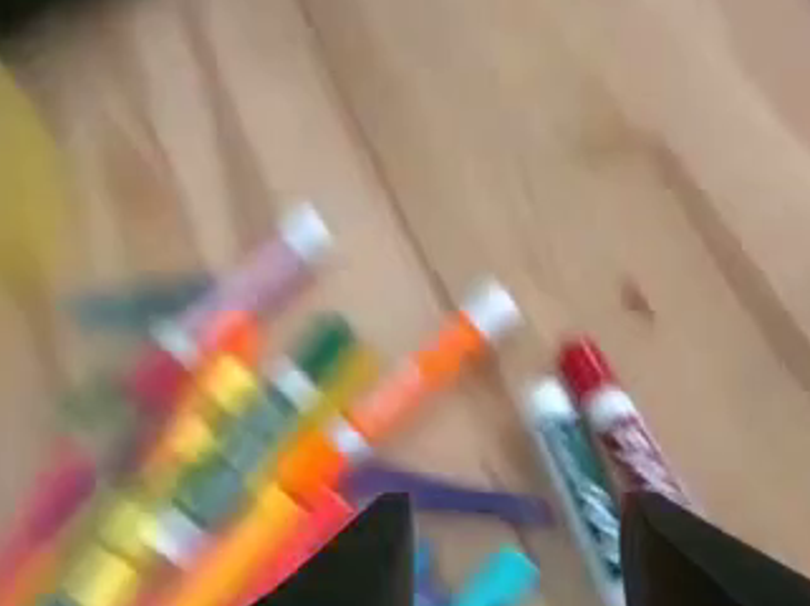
The side-to-side move that centers the gripper on the markers at (288, 483) is eight centimetres to the left.
Along where the gripper points, the separation between its tips and the markers at (288, 483) is twenty-one centimetres.
